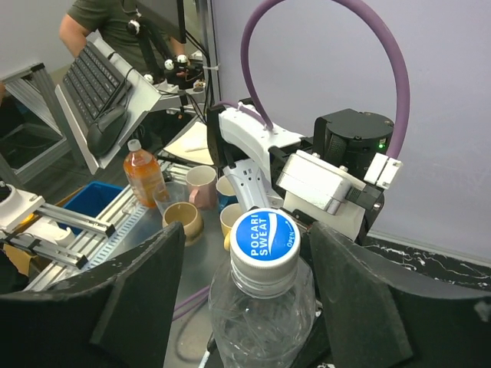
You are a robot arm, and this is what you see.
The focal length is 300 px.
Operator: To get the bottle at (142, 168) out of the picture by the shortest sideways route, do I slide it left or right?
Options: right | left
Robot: left
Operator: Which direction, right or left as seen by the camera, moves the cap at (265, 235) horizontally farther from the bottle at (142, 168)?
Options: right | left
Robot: right
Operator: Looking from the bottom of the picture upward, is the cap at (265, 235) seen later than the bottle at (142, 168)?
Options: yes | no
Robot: no
